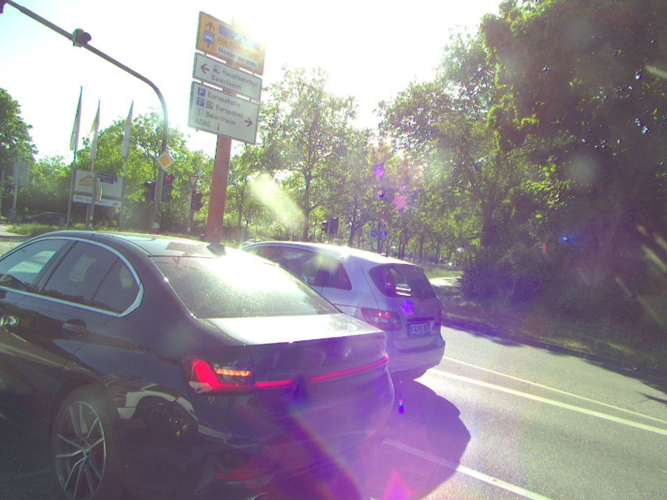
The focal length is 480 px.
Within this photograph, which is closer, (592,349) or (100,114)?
(592,349)

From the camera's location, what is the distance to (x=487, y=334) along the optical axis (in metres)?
12.2

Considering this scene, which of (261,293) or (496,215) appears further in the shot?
(496,215)

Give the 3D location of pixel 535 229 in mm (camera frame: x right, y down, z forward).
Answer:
(8055, -788, 18505)

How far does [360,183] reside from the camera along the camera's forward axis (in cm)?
3451

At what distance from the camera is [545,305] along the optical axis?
14.4 m

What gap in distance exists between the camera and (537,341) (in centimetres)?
1107

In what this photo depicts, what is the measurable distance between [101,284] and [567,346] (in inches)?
407

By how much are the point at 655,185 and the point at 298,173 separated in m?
32.0

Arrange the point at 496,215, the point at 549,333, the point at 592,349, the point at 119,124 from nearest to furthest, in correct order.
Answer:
the point at 592,349, the point at 549,333, the point at 496,215, the point at 119,124

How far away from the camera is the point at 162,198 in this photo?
560 inches

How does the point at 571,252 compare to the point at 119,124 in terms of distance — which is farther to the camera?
the point at 119,124

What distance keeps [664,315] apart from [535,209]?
507 cm

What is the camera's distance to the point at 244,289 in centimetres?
315

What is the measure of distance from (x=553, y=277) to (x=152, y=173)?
3771cm

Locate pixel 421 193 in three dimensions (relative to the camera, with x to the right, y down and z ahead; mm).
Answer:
(5526, -3351, 29563)

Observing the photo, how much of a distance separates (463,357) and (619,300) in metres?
7.04

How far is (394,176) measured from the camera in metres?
33.4

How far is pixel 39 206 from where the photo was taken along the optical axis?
6435cm

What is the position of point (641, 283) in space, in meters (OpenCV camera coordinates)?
(8.58, 0.88, 12.56)

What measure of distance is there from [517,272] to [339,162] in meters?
21.2

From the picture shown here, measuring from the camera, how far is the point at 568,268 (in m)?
15.1

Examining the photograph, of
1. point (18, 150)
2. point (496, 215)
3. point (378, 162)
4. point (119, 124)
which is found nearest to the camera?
point (378, 162)
